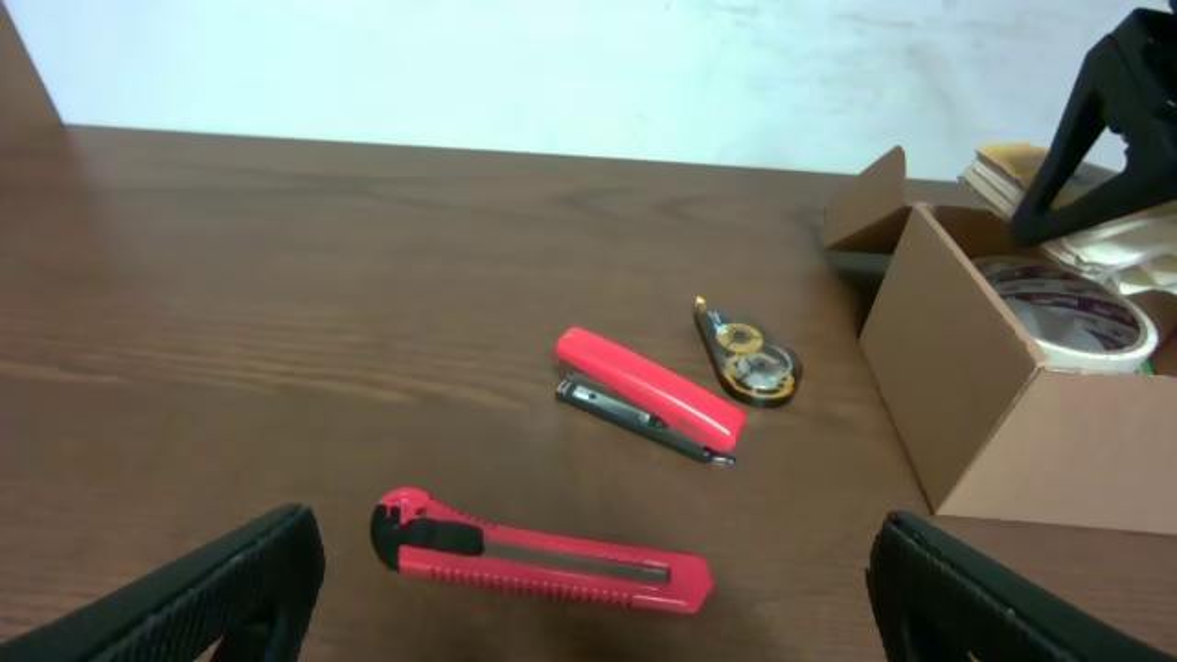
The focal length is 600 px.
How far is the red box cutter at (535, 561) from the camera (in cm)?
24.9
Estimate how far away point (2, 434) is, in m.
0.29
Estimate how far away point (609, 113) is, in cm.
56.9
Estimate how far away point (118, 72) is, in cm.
56.3
